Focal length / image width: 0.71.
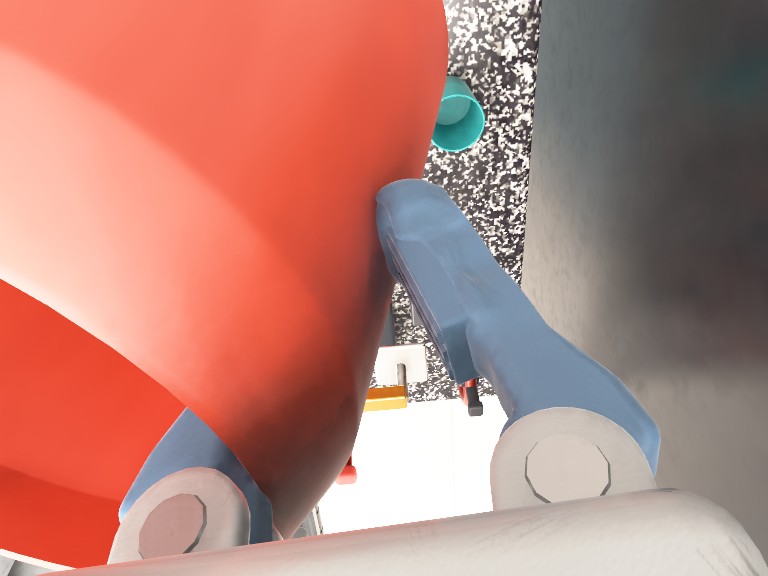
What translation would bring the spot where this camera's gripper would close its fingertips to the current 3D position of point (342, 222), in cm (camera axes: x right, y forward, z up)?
(-0.5, -2.7, -0.2)

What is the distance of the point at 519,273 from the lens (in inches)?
35.67

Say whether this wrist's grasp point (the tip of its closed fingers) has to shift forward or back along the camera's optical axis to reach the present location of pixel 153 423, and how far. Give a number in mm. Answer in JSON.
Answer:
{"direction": "forward", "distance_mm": 53}

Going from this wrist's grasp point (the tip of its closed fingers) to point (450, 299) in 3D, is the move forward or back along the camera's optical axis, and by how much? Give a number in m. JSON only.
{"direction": "back", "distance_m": 0.033}

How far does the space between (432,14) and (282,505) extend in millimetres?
158

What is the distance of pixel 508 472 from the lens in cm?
6.5

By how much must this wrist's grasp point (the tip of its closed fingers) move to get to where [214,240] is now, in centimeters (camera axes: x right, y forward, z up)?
(-1.9, -5.2, -0.7)

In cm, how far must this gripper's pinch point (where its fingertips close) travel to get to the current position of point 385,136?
2.1

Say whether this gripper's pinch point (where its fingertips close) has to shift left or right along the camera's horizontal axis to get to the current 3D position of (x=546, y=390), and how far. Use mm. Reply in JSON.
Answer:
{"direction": "right", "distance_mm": 24}

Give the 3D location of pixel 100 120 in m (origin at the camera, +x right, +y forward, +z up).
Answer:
(-0.033, 0.065, 0.020)

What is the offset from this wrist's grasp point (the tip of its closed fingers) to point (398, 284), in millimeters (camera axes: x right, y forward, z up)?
(26, 787, -7)

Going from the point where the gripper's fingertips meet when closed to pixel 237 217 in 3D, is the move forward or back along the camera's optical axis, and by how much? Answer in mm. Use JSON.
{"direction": "back", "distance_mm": 50}

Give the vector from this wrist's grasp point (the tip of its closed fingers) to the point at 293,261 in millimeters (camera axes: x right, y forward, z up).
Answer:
(-11, -43, -9)

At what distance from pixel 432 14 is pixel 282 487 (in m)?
0.157

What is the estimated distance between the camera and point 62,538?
0.144 m

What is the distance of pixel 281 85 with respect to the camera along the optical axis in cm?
9.2

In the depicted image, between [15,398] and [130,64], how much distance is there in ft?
0.450

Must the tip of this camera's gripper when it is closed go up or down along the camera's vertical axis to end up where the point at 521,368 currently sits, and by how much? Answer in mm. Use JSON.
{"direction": "down", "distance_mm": 24}

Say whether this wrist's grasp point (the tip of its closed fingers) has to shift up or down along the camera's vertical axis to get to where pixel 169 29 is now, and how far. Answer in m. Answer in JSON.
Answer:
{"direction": "up", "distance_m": 0.024}

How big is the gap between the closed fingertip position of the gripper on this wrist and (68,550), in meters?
0.114
